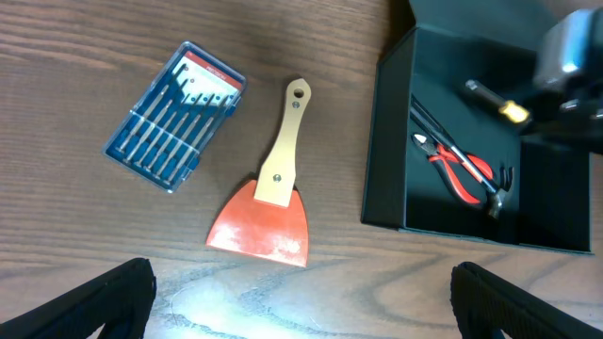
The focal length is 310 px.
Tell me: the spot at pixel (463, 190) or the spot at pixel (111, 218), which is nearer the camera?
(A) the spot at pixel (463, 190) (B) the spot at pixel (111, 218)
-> B
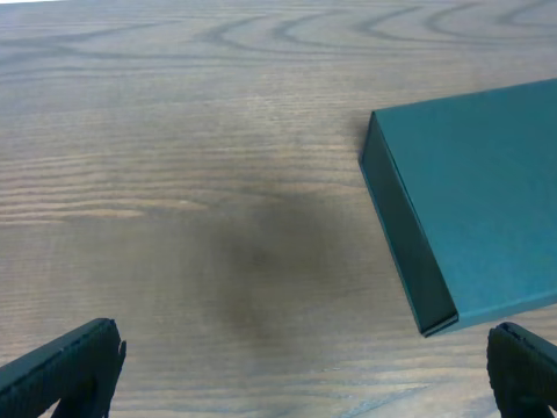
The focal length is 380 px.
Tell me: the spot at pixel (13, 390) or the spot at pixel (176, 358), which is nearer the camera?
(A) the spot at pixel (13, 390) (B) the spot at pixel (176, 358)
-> A
